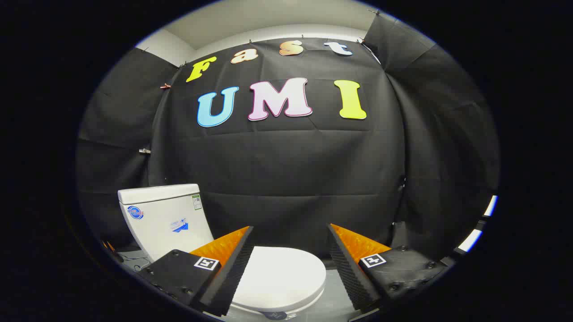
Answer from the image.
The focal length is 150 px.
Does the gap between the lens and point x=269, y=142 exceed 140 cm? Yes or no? No
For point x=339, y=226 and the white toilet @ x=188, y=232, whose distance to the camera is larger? Point x=339, y=226
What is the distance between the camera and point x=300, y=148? Roughly 75.3 cm
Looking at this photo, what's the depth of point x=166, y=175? Roughly 80.5 cm
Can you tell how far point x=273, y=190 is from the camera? Roughly 75.7 cm
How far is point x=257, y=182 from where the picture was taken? Roughly 76.3 cm
